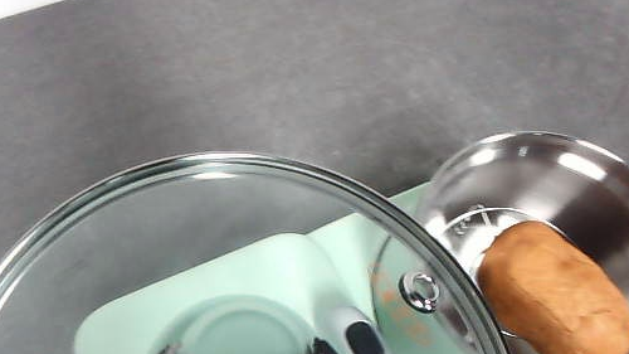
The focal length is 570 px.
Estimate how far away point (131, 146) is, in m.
0.476
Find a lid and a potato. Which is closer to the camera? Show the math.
Lid: pixel (287, 258), depth: about 34.1 cm
Potato: pixel (550, 295), depth: about 30.0 cm
Depths: 30.0 < 34.1
Closer to the camera: potato
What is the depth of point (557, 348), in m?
0.305
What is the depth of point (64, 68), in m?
0.503
